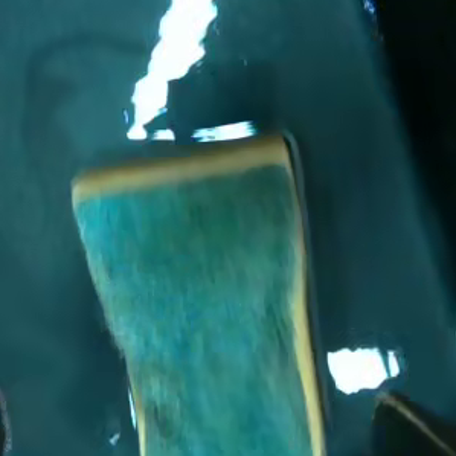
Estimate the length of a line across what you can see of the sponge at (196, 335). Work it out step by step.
Real size ≈ 4.8 cm
Endpoints: (123, 350), (307, 313)
Size in the image = √((307 − 123)² + (350 − 313)²) = 188 px
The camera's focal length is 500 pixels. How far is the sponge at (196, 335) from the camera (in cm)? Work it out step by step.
Depth = focal length × real size / size in the image = 500 × 4.8 / 188 = 12.8 cm
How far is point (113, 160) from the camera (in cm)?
14.5
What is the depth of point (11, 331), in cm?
16.1
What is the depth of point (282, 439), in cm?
13.2
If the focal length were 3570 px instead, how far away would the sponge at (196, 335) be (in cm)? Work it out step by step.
Depth = focal length × real size / size in the image = 3570 × 4.8 / 188 = 91.1 cm
